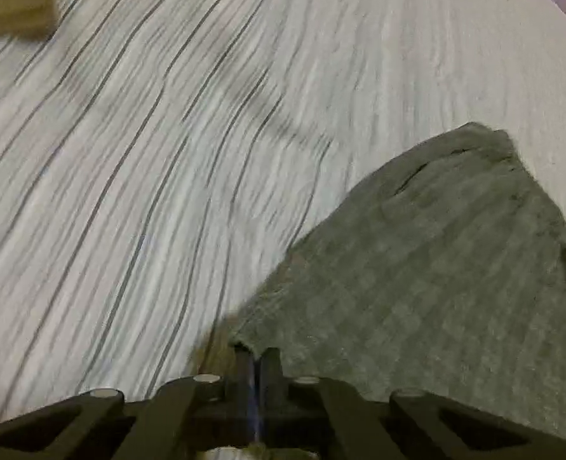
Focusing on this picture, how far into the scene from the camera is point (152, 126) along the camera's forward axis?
19.4 centimetres

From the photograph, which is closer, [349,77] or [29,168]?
[29,168]

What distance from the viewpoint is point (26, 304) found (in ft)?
0.451

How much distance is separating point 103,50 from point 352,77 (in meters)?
0.162

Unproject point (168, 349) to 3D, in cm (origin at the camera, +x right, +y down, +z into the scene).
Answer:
(-4.0, 4.1, 15.8)

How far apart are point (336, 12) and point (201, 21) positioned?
122 millimetres

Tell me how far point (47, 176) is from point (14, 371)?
7.2 cm

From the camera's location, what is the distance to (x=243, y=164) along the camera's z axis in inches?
8.46

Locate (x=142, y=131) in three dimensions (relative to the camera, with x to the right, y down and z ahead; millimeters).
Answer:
(-58, -42, 190)

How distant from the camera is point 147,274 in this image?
16.5cm

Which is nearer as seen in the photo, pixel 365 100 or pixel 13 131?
pixel 13 131

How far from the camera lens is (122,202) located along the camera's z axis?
0.563 ft

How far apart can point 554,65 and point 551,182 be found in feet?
1.005

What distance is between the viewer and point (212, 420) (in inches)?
3.74

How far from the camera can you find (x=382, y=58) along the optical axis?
0.331 meters

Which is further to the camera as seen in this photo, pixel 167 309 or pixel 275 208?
pixel 275 208

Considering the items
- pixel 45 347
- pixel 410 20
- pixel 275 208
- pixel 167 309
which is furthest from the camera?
pixel 410 20

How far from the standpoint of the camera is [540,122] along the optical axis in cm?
45.7

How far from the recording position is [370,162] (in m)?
0.268

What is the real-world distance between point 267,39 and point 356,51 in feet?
0.262

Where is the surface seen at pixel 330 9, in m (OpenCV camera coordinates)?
(0.034, -0.156, 0.309)

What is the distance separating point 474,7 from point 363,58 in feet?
1.032

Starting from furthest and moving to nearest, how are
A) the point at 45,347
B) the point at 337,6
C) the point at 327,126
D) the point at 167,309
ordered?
the point at 337,6 → the point at 327,126 → the point at 167,309 → the point at 45,347
